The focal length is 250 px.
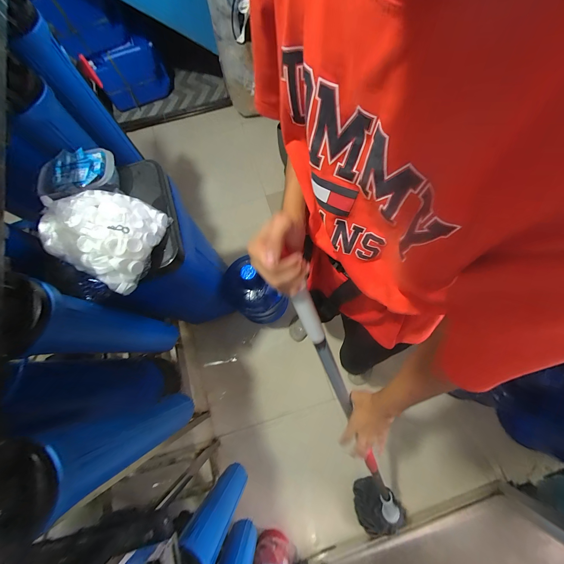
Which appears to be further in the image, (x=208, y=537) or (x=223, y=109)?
(x=223, y=109)

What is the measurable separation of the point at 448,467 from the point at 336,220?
1431 millimetres

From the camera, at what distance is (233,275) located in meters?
1.06

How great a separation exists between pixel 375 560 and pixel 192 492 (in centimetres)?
82.8

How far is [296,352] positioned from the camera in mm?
1334

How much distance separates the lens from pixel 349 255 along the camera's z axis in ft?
1.14

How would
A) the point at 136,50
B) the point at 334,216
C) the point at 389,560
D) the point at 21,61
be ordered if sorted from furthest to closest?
the point at 136,50
the point at 389,560
the point at 21,61
the point at 334,216

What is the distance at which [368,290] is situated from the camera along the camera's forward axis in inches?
14.40

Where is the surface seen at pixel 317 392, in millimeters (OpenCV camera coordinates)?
(180, 558, 1270)

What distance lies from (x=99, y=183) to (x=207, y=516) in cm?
92.3

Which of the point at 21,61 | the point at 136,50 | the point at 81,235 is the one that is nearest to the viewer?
the point at 81,235

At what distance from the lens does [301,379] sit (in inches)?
50.84

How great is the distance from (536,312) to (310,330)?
26.9cm

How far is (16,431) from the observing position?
20.31 inches

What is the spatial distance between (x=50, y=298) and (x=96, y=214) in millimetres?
209

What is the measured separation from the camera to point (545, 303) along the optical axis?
0.16 meters

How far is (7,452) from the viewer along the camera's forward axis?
1.038 feet

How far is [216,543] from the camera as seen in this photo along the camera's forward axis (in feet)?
2.16

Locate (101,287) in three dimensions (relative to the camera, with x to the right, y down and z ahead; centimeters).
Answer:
(-42.1, 1.2, 58.7)

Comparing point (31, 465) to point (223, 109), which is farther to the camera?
point (223, 109)

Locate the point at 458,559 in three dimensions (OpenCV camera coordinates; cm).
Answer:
(71.6, 112.7, 102.5)

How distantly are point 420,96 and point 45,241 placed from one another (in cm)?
67.5

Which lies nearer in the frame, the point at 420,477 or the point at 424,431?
the point at 420,477
